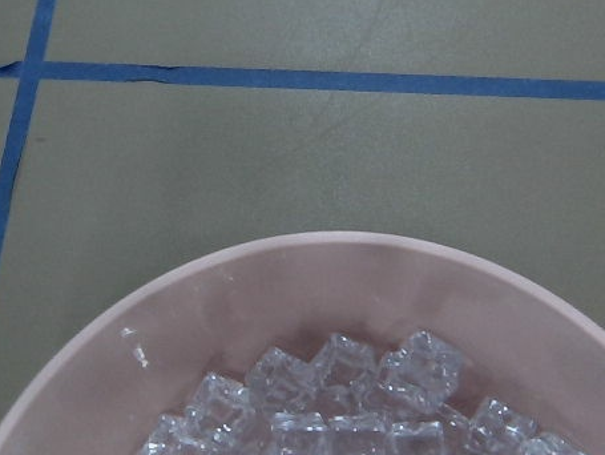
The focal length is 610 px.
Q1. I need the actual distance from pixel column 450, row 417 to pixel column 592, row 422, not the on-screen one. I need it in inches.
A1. 1.9in

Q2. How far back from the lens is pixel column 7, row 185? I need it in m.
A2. 0.284m

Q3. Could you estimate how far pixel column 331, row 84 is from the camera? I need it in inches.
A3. 11.8in

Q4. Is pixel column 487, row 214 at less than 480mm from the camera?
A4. Yes

